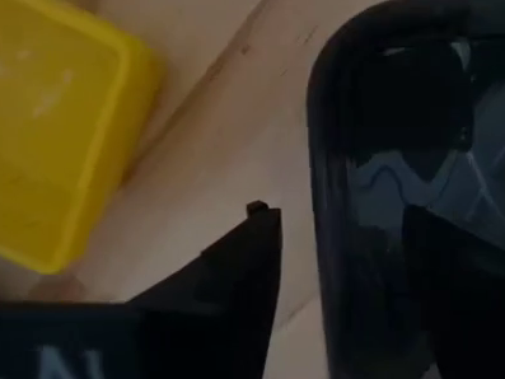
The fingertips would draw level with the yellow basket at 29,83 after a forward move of 142 mm.
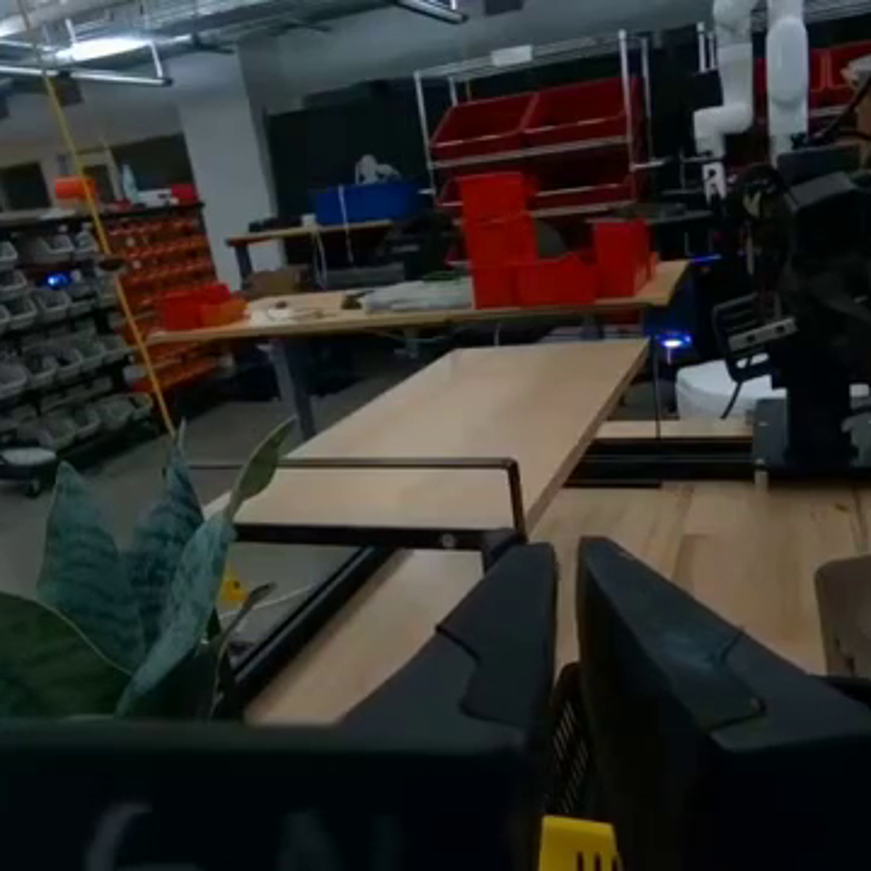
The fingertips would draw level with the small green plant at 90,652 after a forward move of 121 mm.
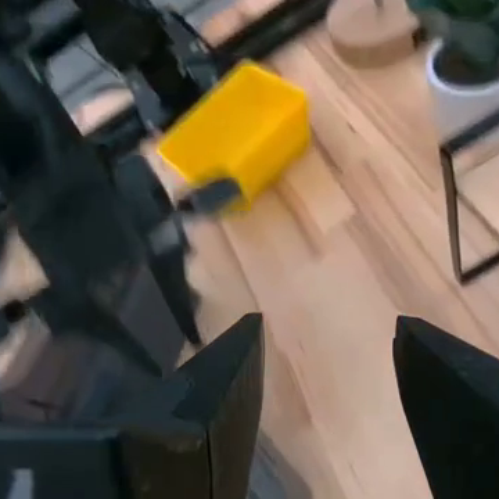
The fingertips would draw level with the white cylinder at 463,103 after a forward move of 331 mm.
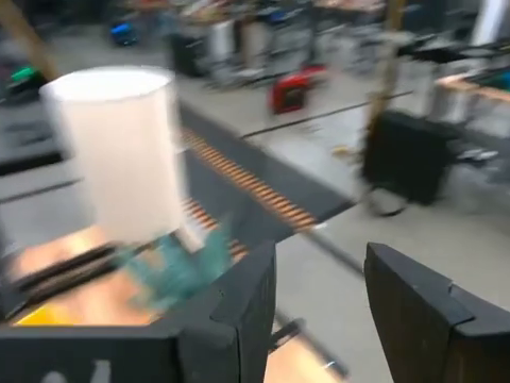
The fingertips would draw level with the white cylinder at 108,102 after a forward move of 361 mm.
